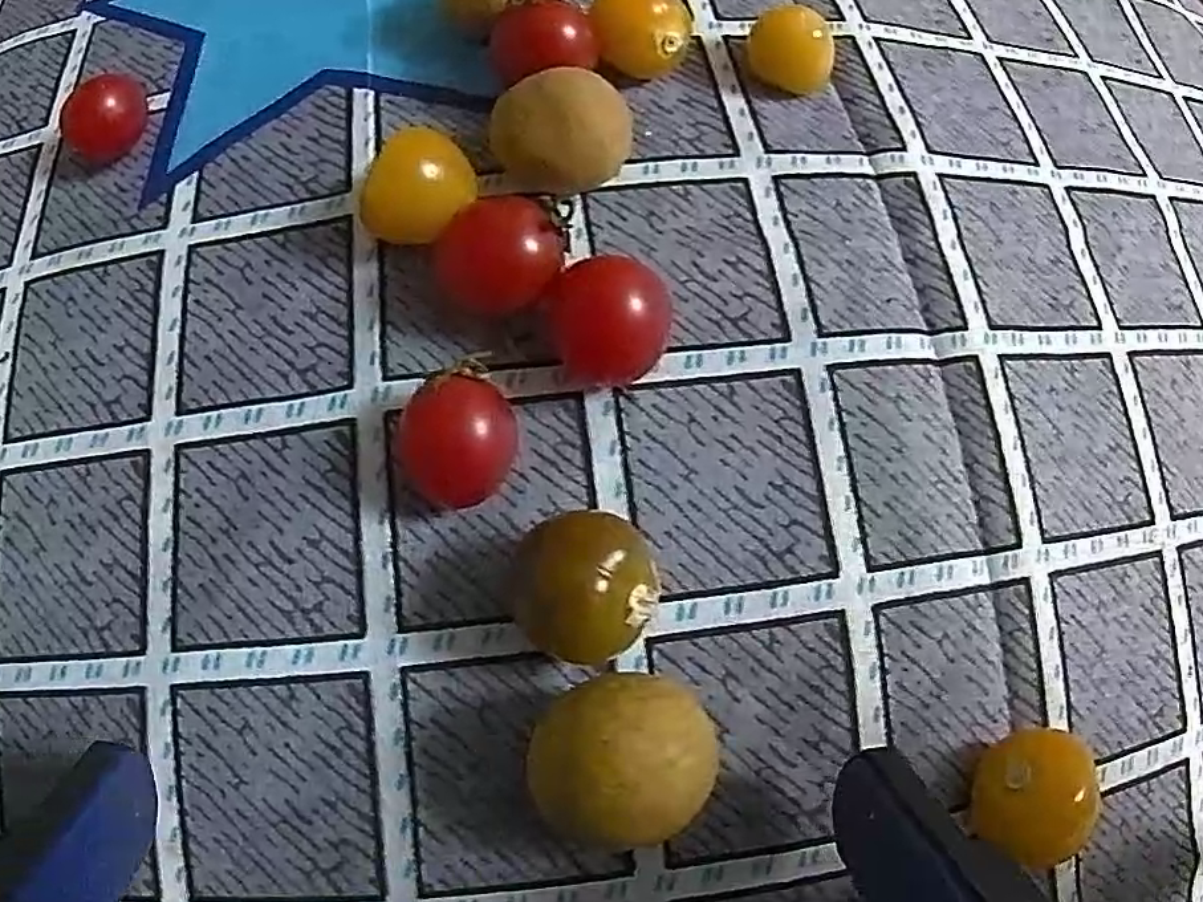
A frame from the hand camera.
From the viewpoint of this photo, the grid-patterned tablecloth seen at (1077,431) is 134 mm away.
In this image, the depth of the tan round fruit seen at (620,758) is roughly 108 mm.
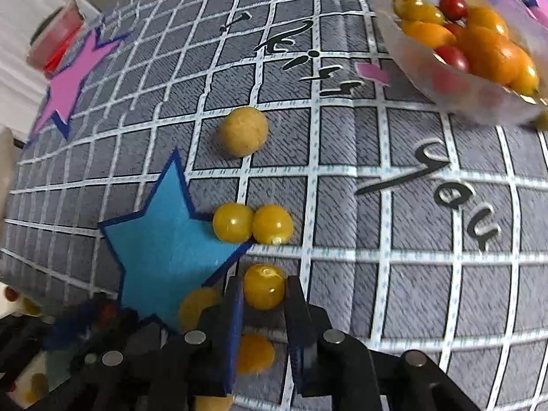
From the viewpoint of this photo, the yellow cherry tomato seen at (264,286) is 114 mm away.
In this image, the depth of the dull tan round fruit seen at (243,131) is roughly 139 mm.
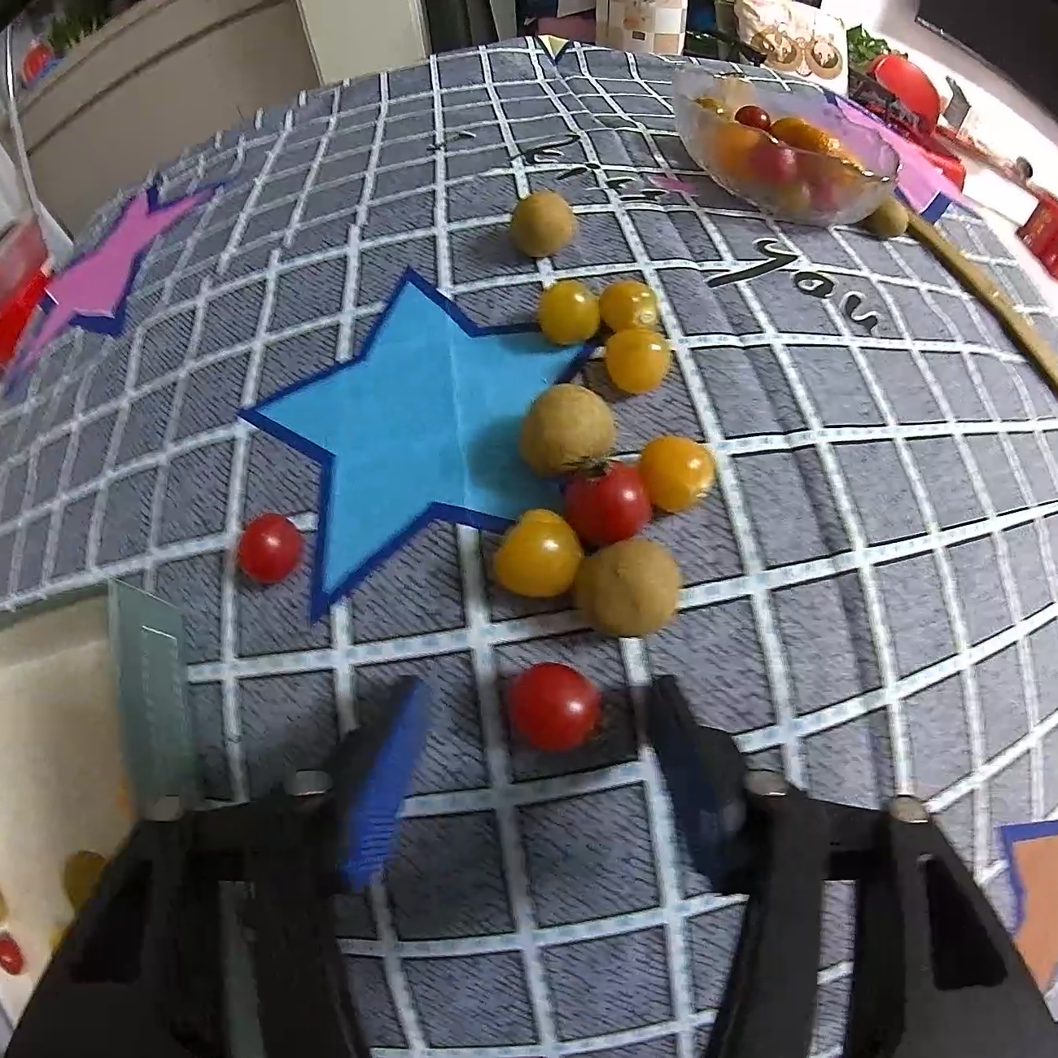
From the viewpoint of this photo, the red cherry tomato seen at (554,704) is 111 mm away.
In this image, the depth of the lone red tomato seen at (269,548) is roughly 128 mm.
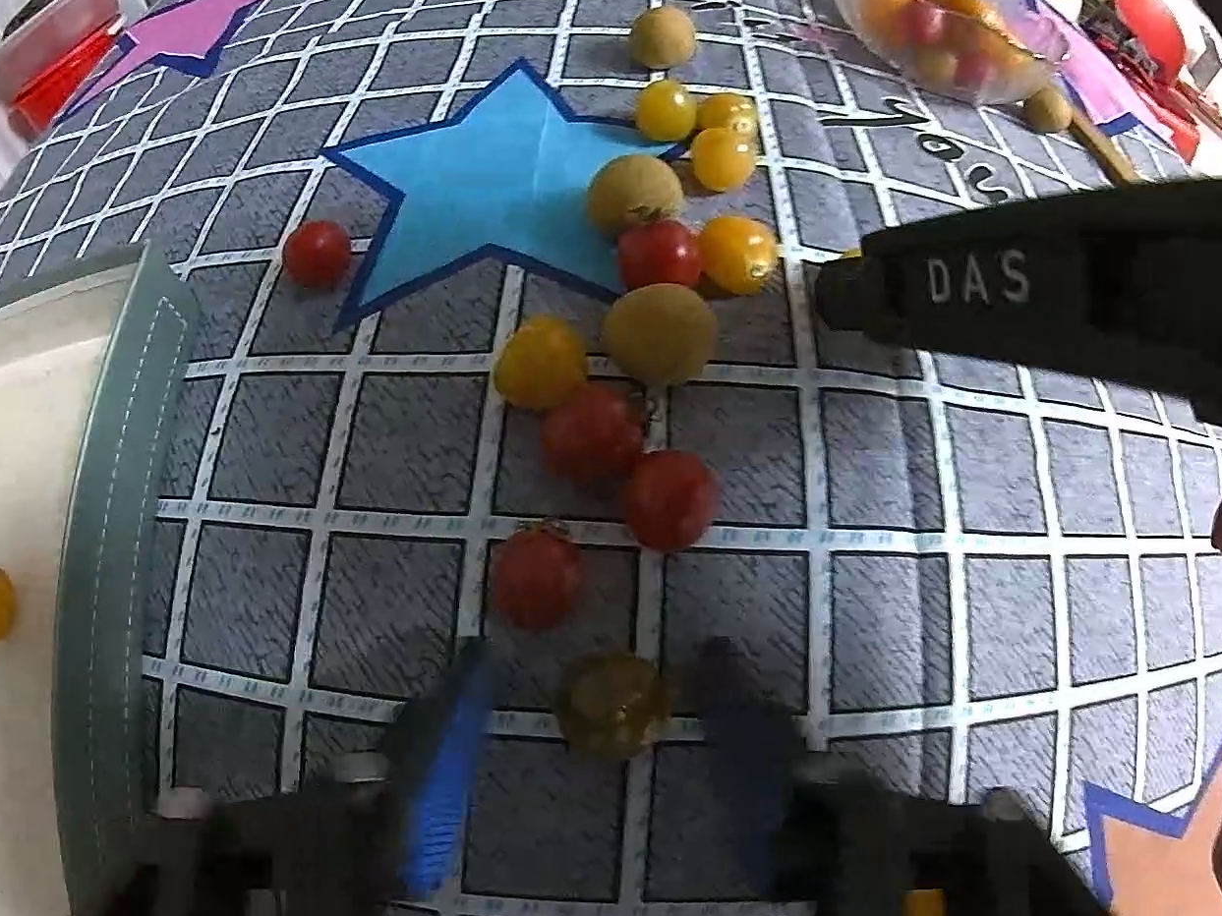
From the viewpoint of this photo, the dull yellow tomato seen at (612,703) is 110 mm away.
